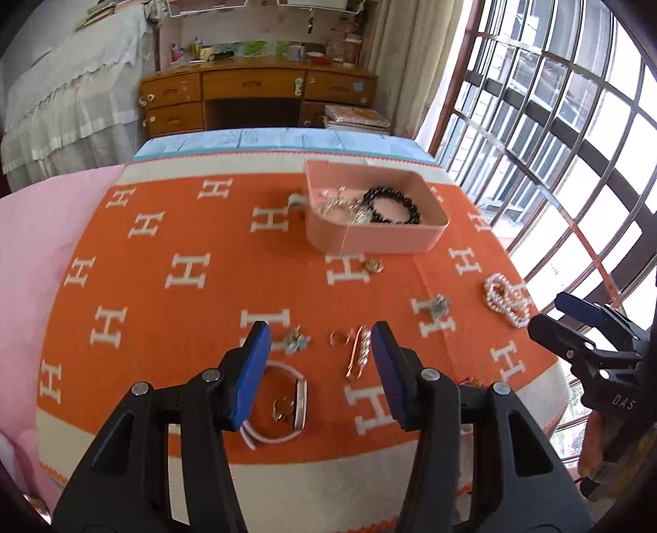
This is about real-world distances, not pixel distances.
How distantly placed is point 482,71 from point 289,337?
1.130 metres

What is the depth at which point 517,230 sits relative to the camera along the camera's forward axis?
154.8 centimetres

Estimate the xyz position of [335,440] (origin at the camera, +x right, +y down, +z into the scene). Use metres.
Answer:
(0.011, 0.144, 0.159)

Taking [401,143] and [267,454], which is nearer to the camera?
[267,454]

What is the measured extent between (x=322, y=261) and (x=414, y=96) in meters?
0.775

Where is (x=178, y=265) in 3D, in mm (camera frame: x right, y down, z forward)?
(-155, 9, 244)

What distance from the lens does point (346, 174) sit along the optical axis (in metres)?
0.343

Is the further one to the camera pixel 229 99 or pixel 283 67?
pixel 229 99

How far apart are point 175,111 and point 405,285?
4.314 ft

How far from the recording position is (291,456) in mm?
147

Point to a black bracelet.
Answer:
(392, 205)

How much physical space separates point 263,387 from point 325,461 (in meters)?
0.080

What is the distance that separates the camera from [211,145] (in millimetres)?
424

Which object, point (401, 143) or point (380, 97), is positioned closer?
point (401, 143)

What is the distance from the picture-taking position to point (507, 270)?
0.307m

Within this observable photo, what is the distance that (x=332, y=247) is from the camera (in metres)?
0.271

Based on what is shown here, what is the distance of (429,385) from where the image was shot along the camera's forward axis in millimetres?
70

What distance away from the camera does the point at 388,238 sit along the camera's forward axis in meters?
0.269
